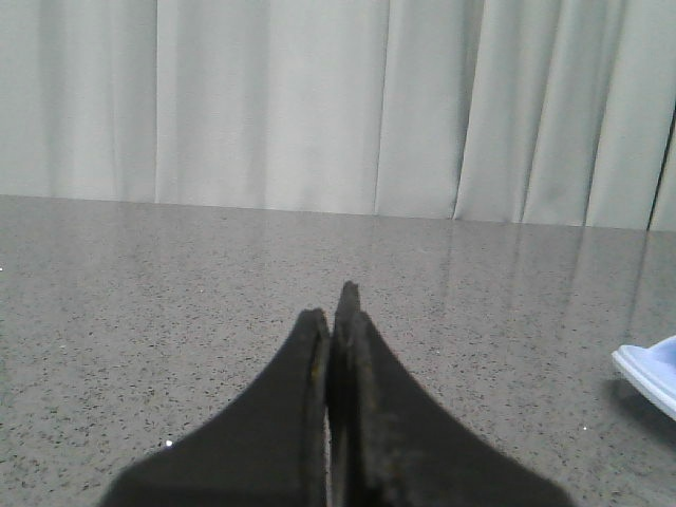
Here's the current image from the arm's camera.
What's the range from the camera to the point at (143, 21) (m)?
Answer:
0.681m.
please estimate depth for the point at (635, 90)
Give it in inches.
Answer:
28.3in.
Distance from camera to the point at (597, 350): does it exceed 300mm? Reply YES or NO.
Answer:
YES.
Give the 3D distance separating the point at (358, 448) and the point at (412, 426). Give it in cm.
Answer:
0.8cm.
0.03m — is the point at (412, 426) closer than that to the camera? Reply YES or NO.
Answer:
NO.
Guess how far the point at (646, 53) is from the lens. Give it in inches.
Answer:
27.8in.
